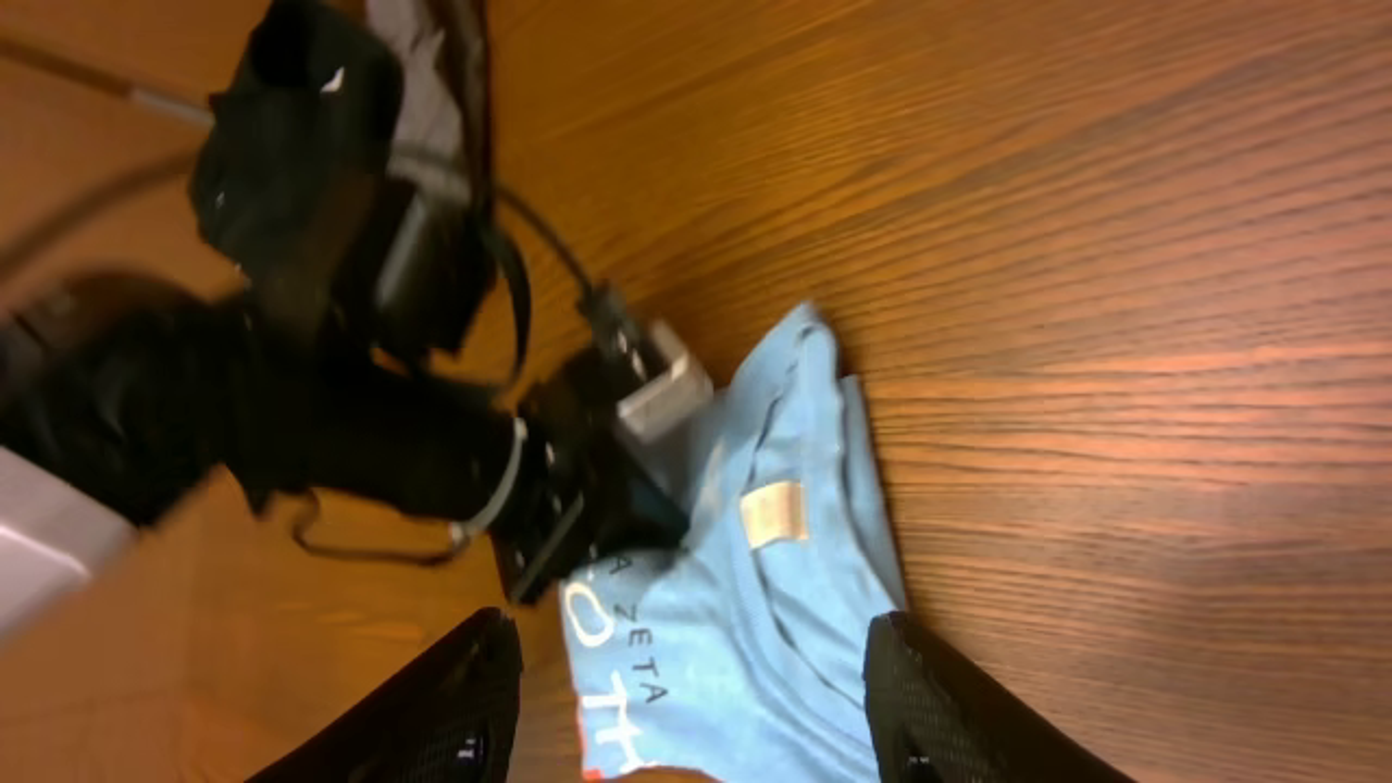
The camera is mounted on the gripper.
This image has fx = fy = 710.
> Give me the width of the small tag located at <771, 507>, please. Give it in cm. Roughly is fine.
approx. 3 centimeters
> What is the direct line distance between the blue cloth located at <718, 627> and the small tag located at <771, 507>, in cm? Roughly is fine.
approx. 7 centimeters
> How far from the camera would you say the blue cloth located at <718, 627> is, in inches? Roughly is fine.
approx. 14 inches
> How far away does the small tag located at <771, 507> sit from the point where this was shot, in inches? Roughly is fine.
approx. 14 inches
